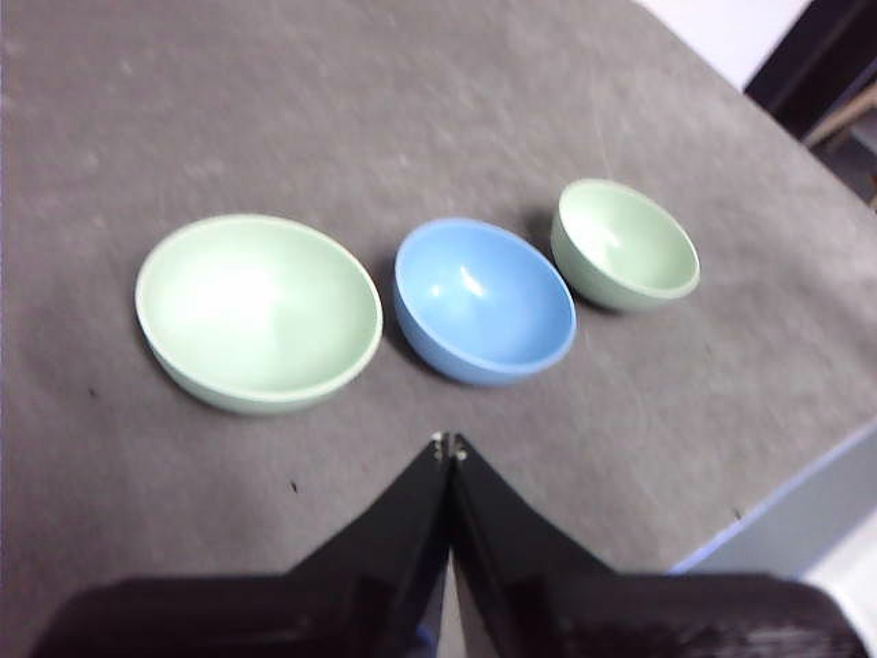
> In gripper-forward terms, how far away is the blue bowl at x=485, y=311 from the tips? No need to be exact. Reply in plain English.
Only counting the approach direction, the blue bowl is forward of the fingertip plane by 14 inches.
> Please say if the blue bowl is on the left or right of the tool. Reply in plain English.
To grasp the blue bowl, the jaws have to slide right.
